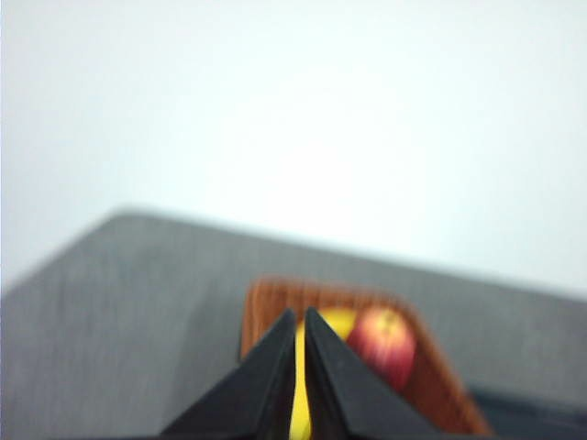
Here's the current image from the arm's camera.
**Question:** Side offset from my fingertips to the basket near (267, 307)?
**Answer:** 3.8 centimetres left

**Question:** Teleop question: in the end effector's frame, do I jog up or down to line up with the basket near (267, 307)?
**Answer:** down

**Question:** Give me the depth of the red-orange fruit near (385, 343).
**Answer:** 40.0 centimetres

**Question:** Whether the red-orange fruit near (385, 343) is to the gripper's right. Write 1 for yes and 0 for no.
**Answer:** 1

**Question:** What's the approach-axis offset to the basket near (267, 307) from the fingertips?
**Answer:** 30.0 centimetres

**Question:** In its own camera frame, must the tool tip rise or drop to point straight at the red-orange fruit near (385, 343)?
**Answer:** down

